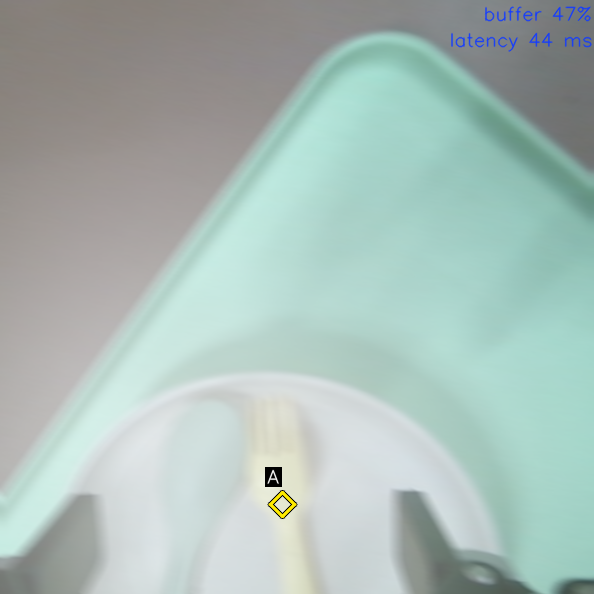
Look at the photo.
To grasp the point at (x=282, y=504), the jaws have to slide right.
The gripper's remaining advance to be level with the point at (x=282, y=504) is 6.7 centimetres.
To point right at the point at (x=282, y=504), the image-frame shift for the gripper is down.
